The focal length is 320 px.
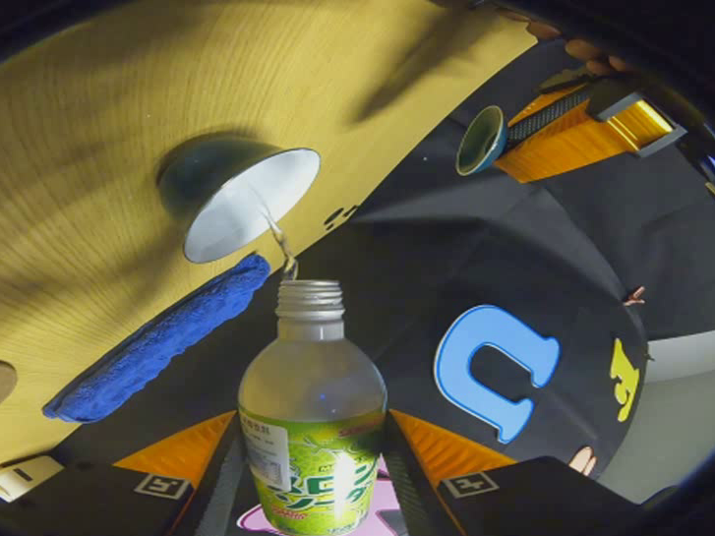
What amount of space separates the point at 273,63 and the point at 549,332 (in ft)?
2.372

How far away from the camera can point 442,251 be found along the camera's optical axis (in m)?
0.609

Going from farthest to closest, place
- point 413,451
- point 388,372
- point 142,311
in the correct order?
point 388,372 → point 142,311 → point 413,451

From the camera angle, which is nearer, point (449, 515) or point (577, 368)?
point (449, 515)

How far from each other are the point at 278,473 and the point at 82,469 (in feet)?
0.238

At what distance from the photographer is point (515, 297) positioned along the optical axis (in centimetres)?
62.2

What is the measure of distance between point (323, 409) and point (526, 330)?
24.61 inches

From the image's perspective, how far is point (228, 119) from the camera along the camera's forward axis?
0.127 m

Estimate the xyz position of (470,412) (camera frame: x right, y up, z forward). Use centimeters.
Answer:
(21.6, -28.8, 49.1)

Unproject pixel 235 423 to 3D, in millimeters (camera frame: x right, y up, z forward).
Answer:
(-50, -74, 110)

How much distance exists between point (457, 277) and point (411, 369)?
0.218m

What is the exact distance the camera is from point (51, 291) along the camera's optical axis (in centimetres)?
10.2

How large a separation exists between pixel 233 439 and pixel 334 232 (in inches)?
22.44

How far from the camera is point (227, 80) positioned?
0.102 meters

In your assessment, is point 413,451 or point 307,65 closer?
point 413,451

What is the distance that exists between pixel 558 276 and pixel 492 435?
18.09 inches

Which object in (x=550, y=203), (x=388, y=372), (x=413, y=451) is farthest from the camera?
(x=550, y=203)

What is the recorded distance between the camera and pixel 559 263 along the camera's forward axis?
69.7 centimetres

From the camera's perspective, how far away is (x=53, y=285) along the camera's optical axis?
0.101 metres

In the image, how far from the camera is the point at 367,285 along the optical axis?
622 mm

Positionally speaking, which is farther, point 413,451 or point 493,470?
point 413,451

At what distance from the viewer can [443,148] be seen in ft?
1.936

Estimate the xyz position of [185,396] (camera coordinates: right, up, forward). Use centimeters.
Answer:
(-28.8, -24.5, 43.2)
